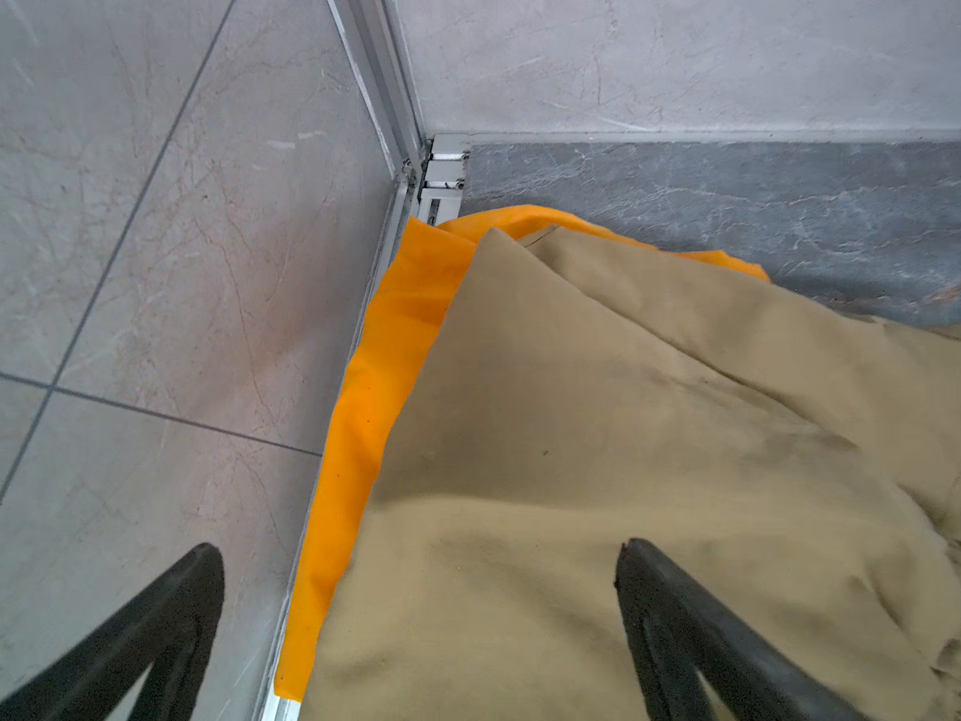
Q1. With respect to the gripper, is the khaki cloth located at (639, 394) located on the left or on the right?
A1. right

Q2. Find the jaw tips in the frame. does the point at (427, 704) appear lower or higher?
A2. lower

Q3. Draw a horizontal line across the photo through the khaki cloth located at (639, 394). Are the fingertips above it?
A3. no

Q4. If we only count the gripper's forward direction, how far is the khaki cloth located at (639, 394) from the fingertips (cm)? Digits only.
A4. 8

